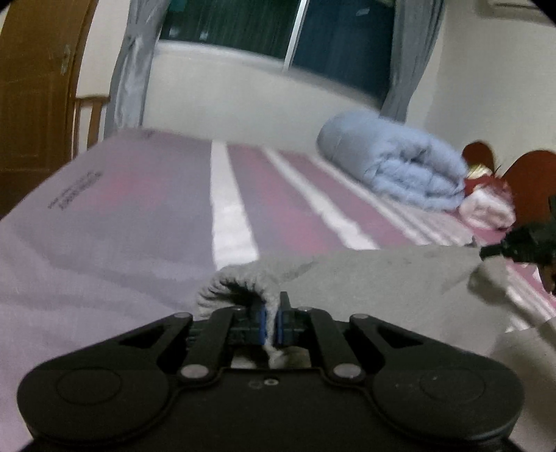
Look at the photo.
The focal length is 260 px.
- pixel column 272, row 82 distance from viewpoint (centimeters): 132.6
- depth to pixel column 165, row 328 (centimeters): 8.5
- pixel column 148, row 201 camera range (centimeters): 36.4
